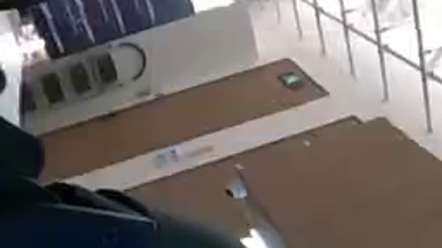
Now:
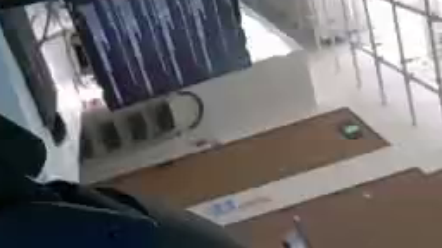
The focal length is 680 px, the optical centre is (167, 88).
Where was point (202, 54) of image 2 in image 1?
[145, 3]
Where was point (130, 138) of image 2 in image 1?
[72, 90]
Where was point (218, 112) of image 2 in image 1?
[161, 63]
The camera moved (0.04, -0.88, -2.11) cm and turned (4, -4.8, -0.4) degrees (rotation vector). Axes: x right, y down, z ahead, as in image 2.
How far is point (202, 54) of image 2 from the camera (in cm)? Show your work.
Match in image 1: (145, 3)
Lens distortion: small
Without the rotation = (145, 3) rotated by (-4, 4.8, 0.4) degrees = (202, 51)
Shift in y = 51 - 54 = -3 px, too small to triangulate
Depth: about 166.4 cm
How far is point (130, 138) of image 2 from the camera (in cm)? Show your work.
Match in image 1: (72, 90)
Lens distortion: small
Without the rotation = (72, 90) rotated by (-4, 4.8, 0.4) degrees = (129, 137)
Shift in x = 129 - 130 = -1 px, too small to triangulate
Depth: about 576.5 cm
